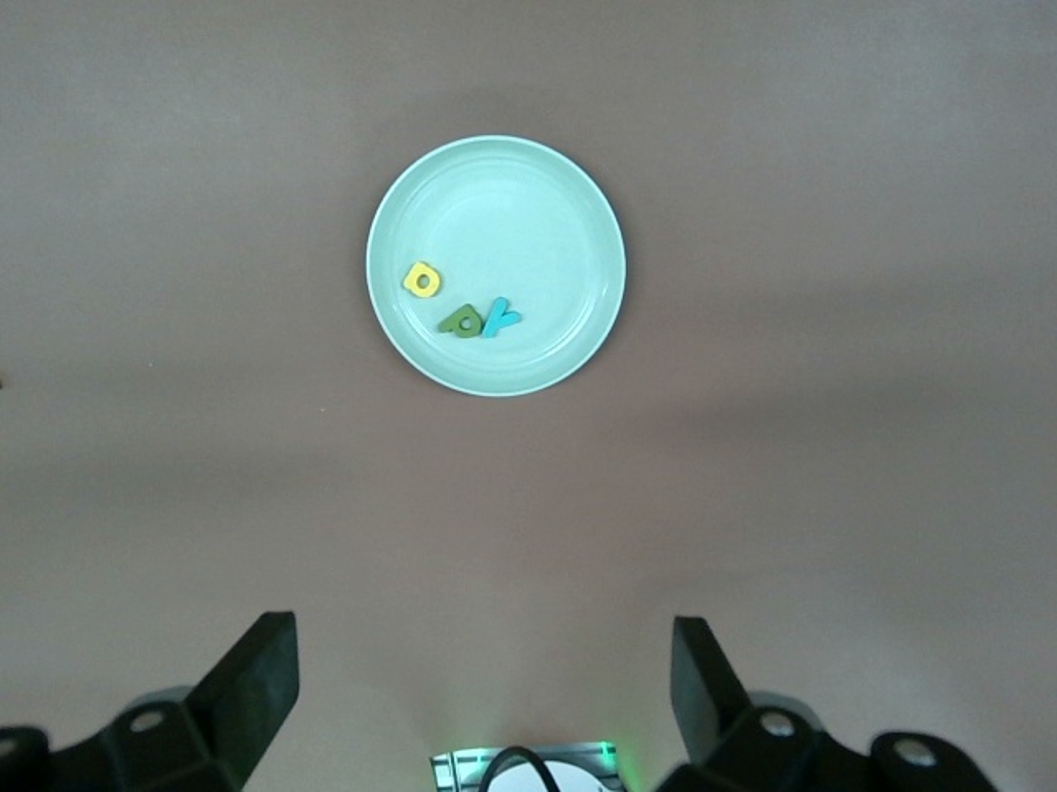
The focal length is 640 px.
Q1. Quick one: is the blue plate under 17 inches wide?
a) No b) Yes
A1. b

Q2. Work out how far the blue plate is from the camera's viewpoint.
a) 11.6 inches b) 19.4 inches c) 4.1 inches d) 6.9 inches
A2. b

